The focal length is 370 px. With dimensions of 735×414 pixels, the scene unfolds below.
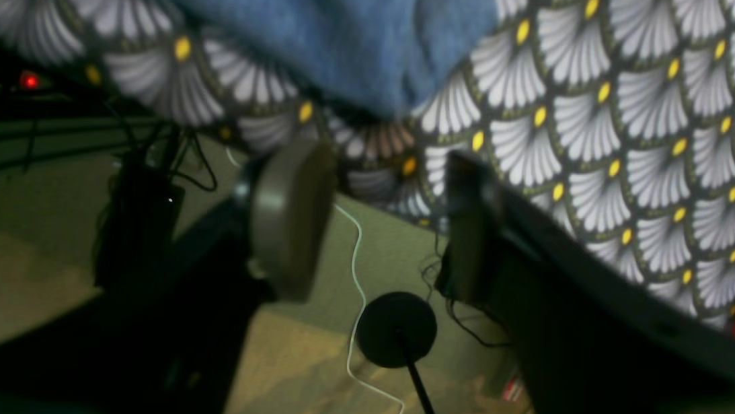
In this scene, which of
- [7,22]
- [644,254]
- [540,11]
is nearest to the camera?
[7,22]

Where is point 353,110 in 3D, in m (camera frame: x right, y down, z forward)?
(-0.005, -0.032, 0.121)

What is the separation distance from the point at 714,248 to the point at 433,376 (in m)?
0.98

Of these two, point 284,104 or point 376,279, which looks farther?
point 376,279

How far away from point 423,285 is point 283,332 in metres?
0.38

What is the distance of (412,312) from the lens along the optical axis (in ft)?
3.20

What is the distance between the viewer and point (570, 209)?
0.14 metres

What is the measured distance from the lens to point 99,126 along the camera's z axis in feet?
1.65

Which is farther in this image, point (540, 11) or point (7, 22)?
point (540, 11)

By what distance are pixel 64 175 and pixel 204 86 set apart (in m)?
0.91

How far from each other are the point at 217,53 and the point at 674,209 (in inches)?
7.19

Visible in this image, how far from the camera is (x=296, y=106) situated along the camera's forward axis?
0.12m

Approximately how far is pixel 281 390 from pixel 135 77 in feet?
3.31

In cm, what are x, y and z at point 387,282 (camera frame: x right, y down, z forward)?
(5.1, 19.3, 95.0)

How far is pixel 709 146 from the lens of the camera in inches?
5.62

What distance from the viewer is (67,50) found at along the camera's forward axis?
105 millimetres

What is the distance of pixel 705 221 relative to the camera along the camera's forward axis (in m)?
0.15

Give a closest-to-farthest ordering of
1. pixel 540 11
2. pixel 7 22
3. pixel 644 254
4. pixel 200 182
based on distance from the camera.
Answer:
pixel 7 22 < pixel 540 11 < pixel 644 254 < pixel 200 182

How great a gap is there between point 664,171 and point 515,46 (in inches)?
3.23

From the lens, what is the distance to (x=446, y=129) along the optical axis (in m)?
0.13

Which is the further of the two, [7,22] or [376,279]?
[376,279]

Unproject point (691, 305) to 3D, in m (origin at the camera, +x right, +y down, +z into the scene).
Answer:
(0.147, 0.045, 0.161)

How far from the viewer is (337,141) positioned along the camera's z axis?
0.403 feet
